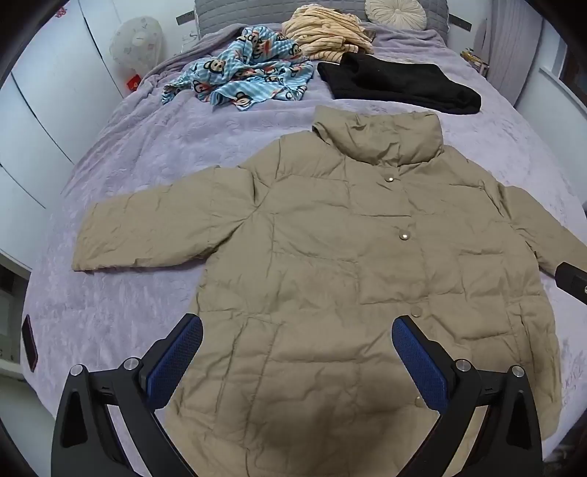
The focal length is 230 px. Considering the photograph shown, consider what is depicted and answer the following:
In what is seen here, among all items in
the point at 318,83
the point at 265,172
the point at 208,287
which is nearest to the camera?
the point at 208,287

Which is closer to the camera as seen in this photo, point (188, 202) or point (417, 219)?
point (417, 219)

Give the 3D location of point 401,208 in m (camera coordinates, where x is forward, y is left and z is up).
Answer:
(0.259, -0.132, 0.053)

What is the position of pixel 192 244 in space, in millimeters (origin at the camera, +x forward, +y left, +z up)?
(315, 152, 10)

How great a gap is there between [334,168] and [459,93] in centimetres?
45.9

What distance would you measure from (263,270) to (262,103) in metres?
0.436

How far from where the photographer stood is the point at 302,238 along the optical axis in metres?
0.270

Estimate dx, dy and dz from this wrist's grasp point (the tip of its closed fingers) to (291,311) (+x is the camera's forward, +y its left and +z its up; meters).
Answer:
(0.109, 0.004, -0.029)

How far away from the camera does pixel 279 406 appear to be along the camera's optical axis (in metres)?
0.191

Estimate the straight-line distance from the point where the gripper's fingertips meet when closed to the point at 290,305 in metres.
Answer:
0.114

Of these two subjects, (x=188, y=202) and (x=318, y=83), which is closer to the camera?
(x=188, y=202)

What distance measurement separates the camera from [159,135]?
574 millimetres

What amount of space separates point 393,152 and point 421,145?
5.0 centimetres

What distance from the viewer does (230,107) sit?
1.673 feet

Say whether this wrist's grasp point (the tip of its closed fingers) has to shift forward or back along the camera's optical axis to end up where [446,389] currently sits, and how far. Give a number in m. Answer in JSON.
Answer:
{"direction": "back", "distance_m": 0.077}

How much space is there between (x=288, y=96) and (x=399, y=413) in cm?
61.0

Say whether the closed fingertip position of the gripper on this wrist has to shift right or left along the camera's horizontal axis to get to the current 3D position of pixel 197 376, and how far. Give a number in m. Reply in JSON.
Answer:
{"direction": "left", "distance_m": 0.118}

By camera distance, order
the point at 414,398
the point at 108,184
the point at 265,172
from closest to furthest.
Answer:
the point at 414,398
the point at 265,172
the point at 108,184

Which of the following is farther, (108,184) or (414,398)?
(108,184)

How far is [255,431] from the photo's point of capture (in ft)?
0.598

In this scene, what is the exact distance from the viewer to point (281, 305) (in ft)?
0.803

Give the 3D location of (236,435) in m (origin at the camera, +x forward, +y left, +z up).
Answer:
(0.184, 0.064, -0.203)

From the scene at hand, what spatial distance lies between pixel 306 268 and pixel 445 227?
176 millimetres

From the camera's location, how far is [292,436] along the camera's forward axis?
6.76 inches

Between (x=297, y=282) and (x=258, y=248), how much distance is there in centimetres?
6.8

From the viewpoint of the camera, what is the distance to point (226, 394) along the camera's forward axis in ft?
0.691

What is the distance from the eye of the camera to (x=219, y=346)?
237 mm
